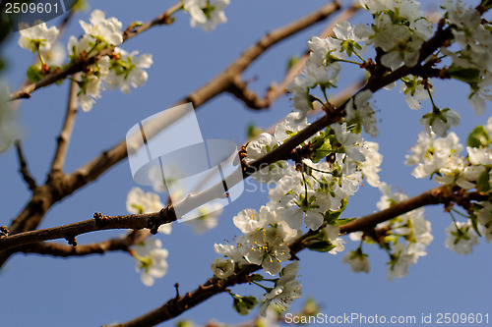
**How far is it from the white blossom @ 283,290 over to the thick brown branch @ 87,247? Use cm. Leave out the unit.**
12.9

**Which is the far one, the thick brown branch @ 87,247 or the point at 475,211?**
thick brown branch @ 87,247

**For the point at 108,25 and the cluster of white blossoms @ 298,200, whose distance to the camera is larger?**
point at 108,25

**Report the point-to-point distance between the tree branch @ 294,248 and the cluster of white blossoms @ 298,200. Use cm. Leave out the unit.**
3.2

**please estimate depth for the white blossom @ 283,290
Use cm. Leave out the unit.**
31.0

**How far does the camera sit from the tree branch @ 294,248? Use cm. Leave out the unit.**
31.9

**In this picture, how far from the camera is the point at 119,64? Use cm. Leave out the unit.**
38.5

